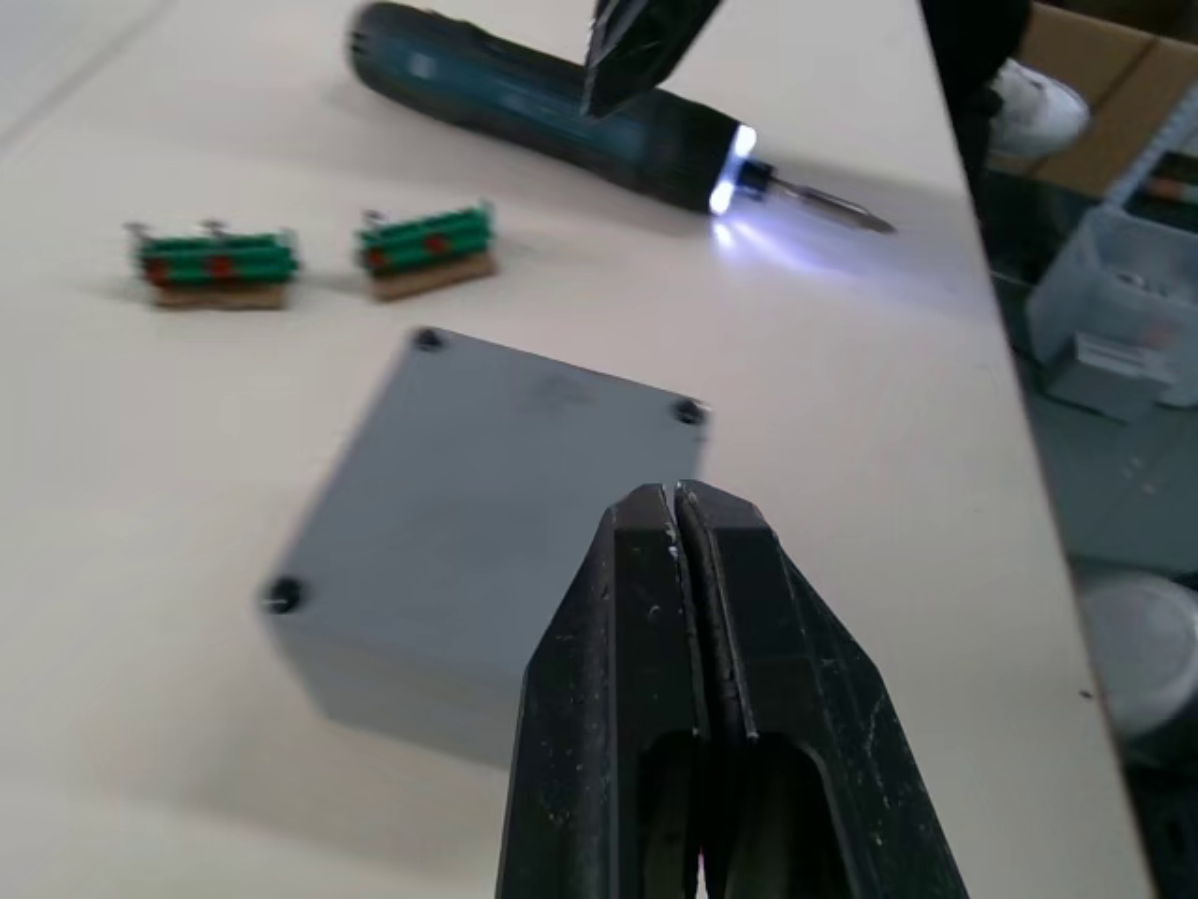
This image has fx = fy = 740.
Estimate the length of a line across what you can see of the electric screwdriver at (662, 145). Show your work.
Physical size ≈ 23.8 cm
Edge pixels: (351, 32), (891, 229)
Size in pixels = √((891 − 351)² + (229 − 32)²) = 575 px
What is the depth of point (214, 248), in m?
0.235
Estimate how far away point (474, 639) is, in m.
0.128
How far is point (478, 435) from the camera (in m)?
0.159
